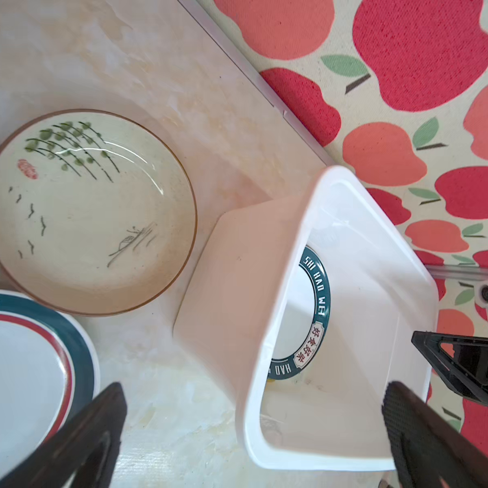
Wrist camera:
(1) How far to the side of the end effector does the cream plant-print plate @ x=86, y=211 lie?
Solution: My estimate is 6.5 in left.
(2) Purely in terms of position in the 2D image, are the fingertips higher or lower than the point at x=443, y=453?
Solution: In the 2D image, the fingertips appear higher than the point at x=443, y=453.
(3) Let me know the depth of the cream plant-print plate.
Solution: About 10.4 in from the camera.
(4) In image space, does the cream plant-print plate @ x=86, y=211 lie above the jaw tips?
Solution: Yes.
